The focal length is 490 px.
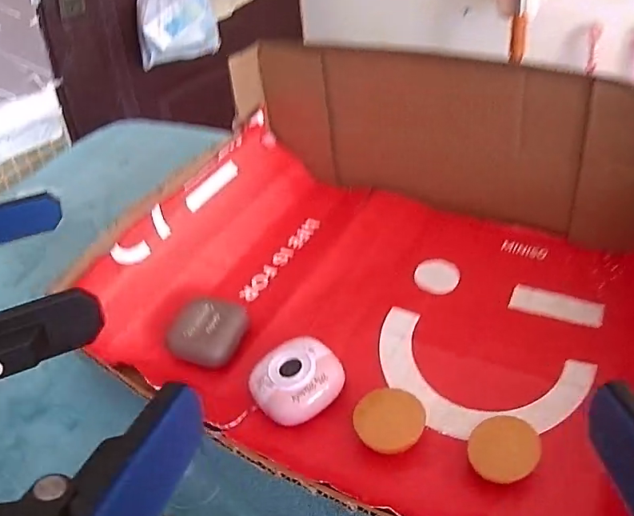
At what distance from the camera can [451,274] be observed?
1.118 feet

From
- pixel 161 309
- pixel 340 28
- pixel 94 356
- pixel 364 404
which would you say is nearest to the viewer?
pixel 364 404

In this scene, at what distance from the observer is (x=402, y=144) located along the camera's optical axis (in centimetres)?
38.3

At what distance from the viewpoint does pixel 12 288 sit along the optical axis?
15.93 inches

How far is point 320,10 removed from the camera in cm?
134.8

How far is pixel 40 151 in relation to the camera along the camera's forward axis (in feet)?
2.696

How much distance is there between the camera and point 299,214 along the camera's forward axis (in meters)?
0.425

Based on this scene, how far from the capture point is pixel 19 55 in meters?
0.724

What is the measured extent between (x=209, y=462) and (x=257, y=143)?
284 mm

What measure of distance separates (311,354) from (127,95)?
3.159 feet

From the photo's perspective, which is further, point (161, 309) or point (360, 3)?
point (360, 3)

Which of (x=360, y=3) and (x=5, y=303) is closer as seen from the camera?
(x=5, y=303)

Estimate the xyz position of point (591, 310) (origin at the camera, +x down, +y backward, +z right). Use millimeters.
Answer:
(37, -294, 184)

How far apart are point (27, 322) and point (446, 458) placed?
0.205 meters

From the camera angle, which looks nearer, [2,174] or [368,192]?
[368,192]

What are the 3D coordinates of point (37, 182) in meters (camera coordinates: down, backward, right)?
(-0.097, -0.577, -0.379)

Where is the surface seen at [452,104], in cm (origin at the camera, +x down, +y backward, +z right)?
(-11.4, -33.8, 9.8)

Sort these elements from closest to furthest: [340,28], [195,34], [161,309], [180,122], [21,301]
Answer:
1. [161,309]
2. [21,301]
3. [195,34]
4. [180,122]
5. [340,28]

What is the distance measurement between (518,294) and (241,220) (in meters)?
0.225

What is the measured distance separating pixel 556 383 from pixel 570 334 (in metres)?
0.043

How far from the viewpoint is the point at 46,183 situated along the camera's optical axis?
56.5cm

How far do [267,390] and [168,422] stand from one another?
0.164 metres

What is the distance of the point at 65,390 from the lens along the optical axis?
30.6cm
